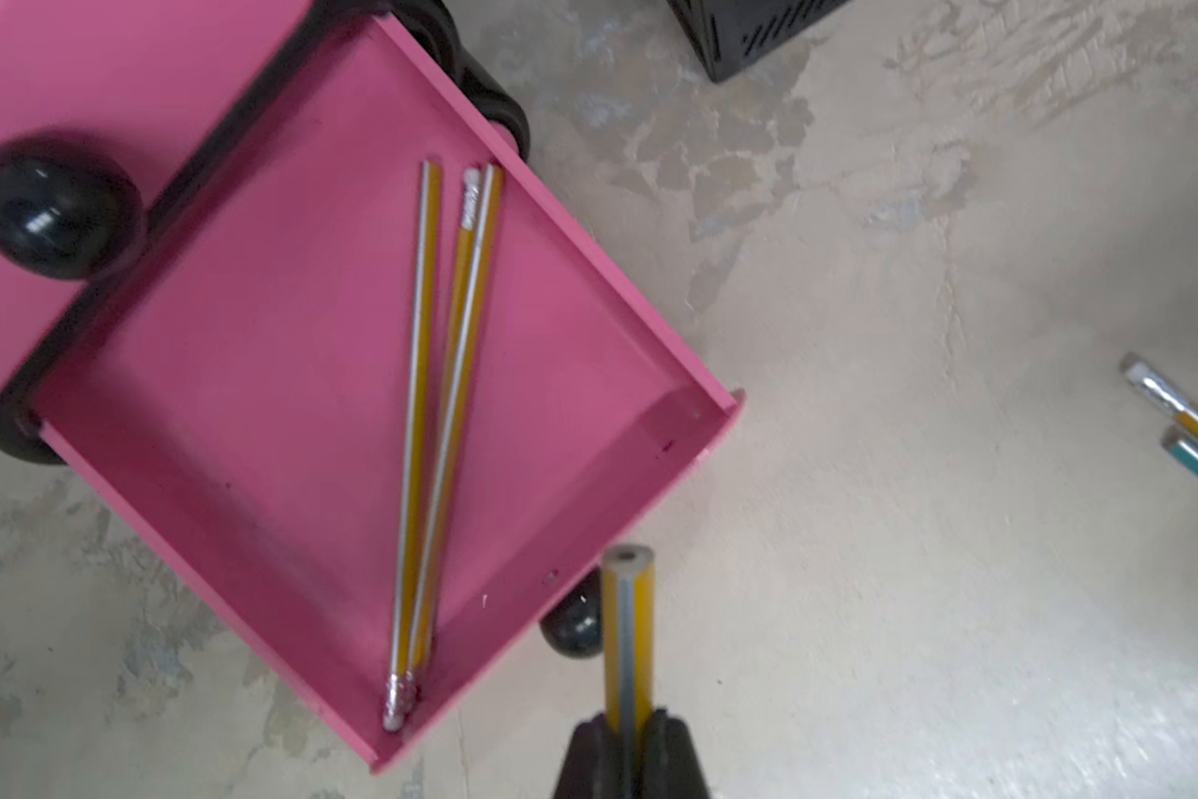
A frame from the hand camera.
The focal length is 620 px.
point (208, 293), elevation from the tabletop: 80 mm
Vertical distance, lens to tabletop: 250 mm
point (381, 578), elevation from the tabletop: 46 mm
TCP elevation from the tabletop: 153 mm
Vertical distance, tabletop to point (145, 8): 155 mm
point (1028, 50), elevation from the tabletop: 0 mm
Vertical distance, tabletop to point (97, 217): 150 mm
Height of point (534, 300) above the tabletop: 50 mm
